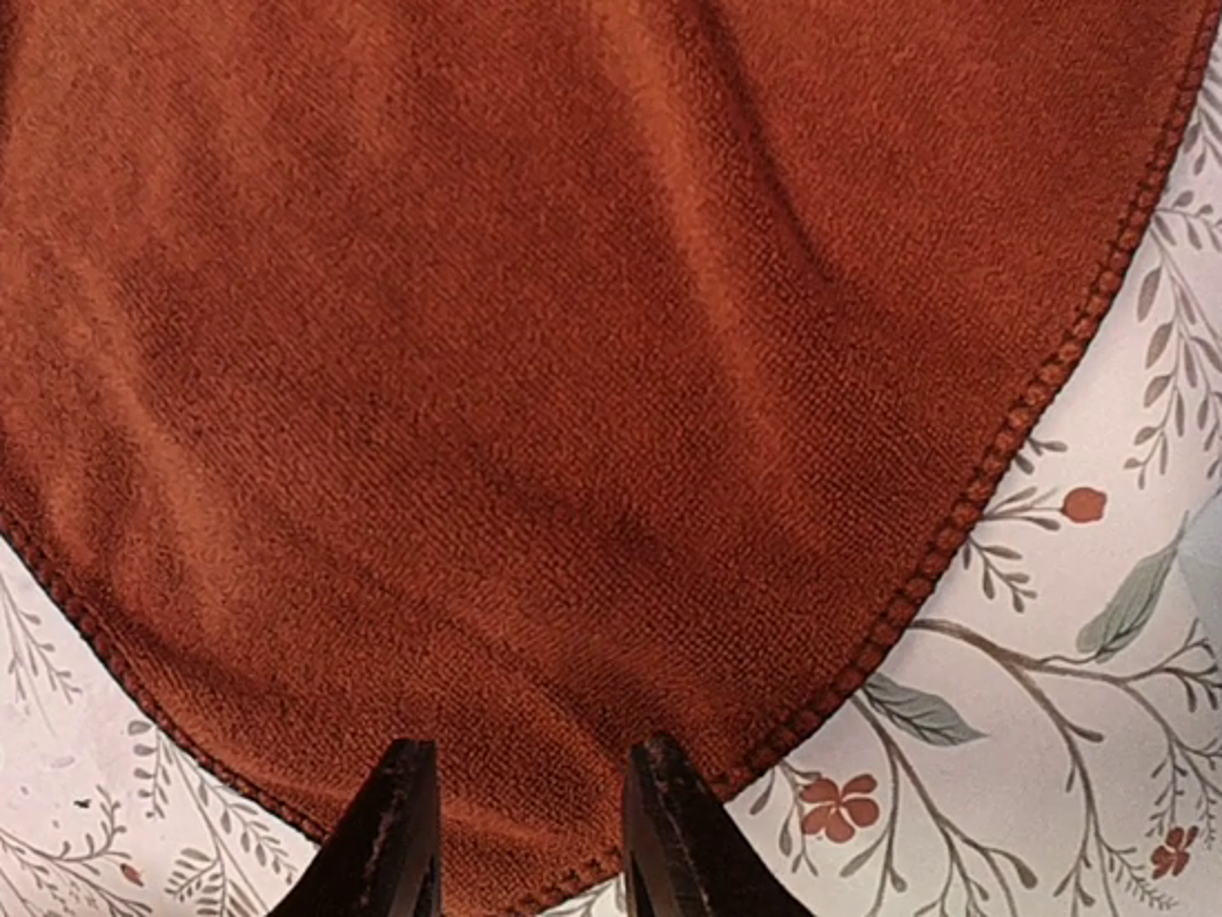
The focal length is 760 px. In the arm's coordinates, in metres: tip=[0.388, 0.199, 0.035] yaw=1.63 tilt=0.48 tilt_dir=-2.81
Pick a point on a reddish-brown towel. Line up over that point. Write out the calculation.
Reddish-brown towel: pixel (488, 299)
Going straight down, the gripper lands at: (549, 698)
Gap right in the picture ~ -0.008 m
Gap up in the picture ~ 0.066 m
Picture right, in the arm's axes = (cos(yaw), sin(yaw)) = (cos(1.63), sin(1.63)) = (-0.059, 0.998)
Picture up, in the arm's axes = (-sin(yaw), cos(yaw)) = (-0.998, -0.059)
Move = gap right * picture right + gap up * picture up = -0.008 * (-0.059, 0.998) + 0.066 * (-0.998, -0.059) = (-0.065, -0.012) m
Goal = tip + move = (0.388, 0.199) + (-0.065, -0.012) = (0.323, 0.187) m
Distance to move = sqrt((-0.065)**2 + (-0.012)**2) = 0.066 m
Lined up before moving (within 0.02 m)? 0.066 >= 0.02, so no
